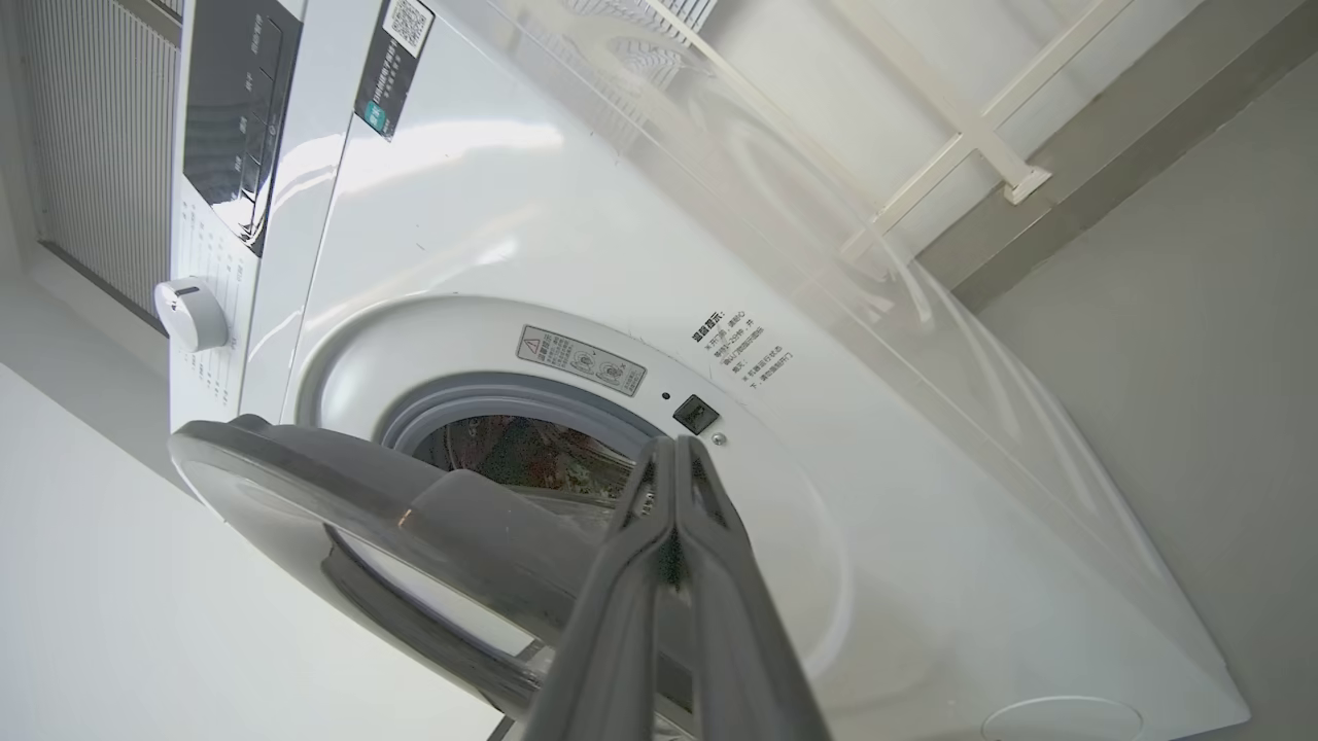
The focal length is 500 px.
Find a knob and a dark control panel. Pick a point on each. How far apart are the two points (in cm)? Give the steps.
Knob: at (191, 308), depth ≈ 34.8 cm
Dark control panel: at (232, 103), depth ≈ 27.3 cm
Difference across the image ≈ 14.2 cm
Depth difference = 34.8 - 27.3 = 7.5 cm
Total distance = √(difference across the image² + depth difference²) = √(14.2² + 7.5²) = 16.1 cm
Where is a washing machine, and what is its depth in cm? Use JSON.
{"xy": [495, 207], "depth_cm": 25.5}
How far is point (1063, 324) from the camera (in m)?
0.690
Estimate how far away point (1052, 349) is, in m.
0.679
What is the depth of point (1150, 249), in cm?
64.2
